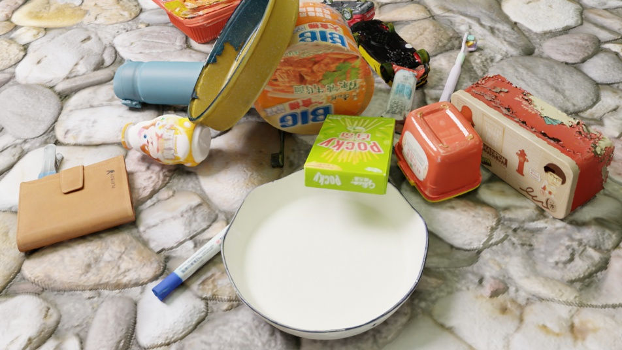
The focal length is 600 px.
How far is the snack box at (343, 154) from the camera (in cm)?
67.6
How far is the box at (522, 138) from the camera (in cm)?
66.7
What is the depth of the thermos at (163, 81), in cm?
85.0
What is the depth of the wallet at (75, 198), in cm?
71.4
